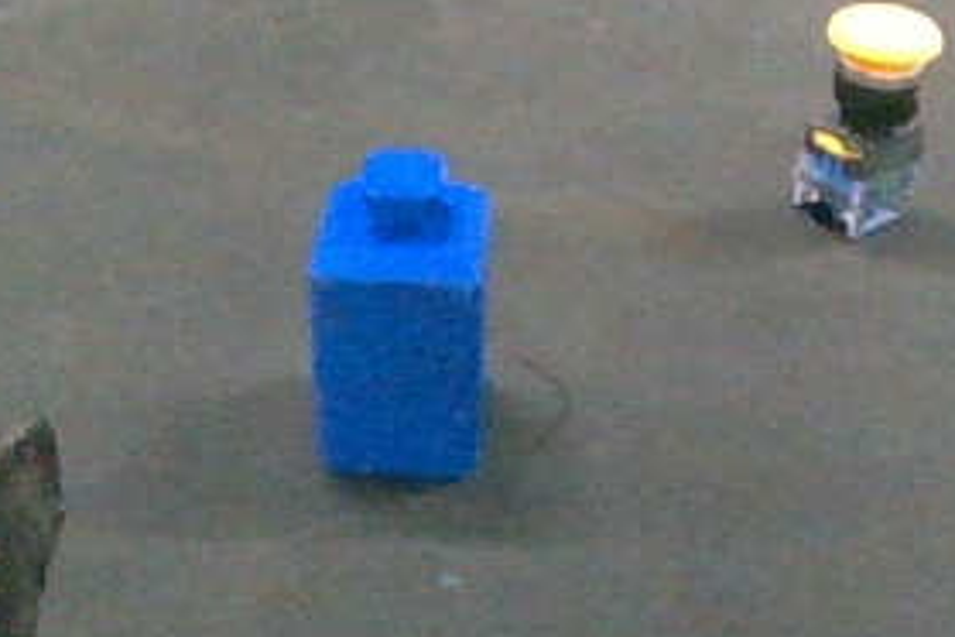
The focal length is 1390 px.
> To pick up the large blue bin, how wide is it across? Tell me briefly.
Around 0.05 m, I'd say.
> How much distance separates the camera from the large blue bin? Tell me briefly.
Roughly 0.37 m from the viewpoint.
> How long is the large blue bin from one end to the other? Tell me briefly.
Looks like 0.10 m.
